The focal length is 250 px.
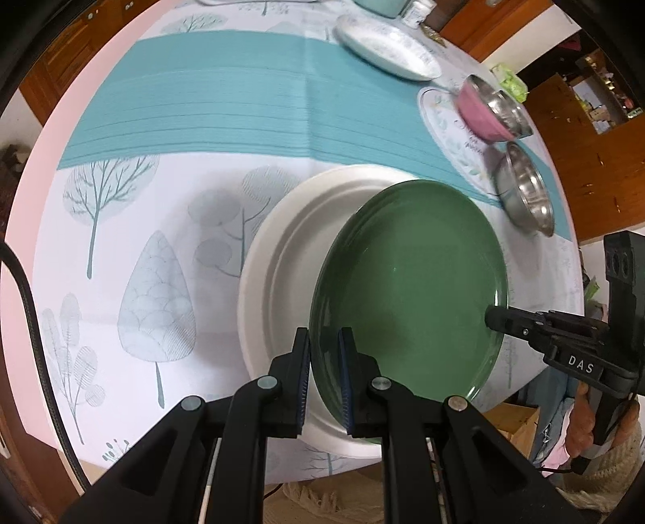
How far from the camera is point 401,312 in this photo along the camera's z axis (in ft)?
0.45

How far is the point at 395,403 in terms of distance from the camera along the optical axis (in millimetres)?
66

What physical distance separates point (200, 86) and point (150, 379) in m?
0.25

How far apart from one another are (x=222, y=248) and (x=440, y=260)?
0.14 meters

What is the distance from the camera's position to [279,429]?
63 millimetres

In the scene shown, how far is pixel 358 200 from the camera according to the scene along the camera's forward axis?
176 mm

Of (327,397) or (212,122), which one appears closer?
(327,397)

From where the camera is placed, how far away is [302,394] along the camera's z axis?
76 mm

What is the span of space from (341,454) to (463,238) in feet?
0.57

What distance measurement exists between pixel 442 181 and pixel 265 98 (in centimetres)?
19.5

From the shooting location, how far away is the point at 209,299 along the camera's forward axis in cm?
14.4

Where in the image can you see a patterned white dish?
(386,48)

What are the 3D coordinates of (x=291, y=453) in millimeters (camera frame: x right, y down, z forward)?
(-21, 128, 142)

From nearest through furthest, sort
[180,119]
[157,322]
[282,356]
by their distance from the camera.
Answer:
[282,356]
[157,322]
[180,119]

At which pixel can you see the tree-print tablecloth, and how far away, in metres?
(161, 262), 0.137 metres

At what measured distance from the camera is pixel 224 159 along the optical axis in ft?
0.53

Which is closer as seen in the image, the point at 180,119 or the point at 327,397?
the point at 327,397

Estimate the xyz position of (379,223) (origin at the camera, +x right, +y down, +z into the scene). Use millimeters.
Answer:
(34, -29, 138)

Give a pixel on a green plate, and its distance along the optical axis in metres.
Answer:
[407, 290], 0.140 metres

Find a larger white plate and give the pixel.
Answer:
(274, 282)

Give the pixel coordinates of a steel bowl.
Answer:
(524, 193)

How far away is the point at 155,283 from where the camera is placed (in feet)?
0.44
